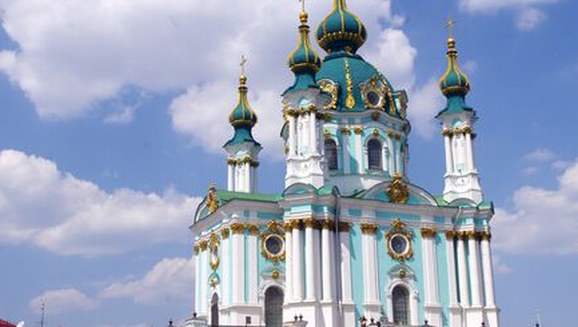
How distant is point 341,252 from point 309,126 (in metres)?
6.16

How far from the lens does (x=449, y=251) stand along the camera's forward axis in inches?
1692

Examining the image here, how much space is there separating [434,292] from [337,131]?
30.9ft

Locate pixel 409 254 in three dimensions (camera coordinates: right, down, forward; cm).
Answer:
(577, 437, 4203)

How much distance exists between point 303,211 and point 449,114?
11.2 meters

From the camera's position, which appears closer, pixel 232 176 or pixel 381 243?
pixel 381 243

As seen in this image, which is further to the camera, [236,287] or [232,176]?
[232,176]

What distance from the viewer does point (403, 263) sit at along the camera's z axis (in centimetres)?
4183

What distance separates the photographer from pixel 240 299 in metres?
39.8

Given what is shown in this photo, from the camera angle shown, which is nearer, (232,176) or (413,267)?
(413,267)

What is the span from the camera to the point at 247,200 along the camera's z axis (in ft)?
134

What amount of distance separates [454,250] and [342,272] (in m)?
6.63

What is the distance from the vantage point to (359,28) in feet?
158

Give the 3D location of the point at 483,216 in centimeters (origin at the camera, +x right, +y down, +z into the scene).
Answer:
(979, 269, 4410)

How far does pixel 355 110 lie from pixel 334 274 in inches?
368

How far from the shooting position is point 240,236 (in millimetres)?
40611

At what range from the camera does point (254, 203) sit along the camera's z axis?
40.9 m

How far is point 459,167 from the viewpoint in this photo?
45.6 metres

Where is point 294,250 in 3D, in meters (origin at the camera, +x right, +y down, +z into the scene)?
(0.24, 3.93, 39.36)

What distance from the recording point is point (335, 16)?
157 feet

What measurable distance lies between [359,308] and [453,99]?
43.1 feet
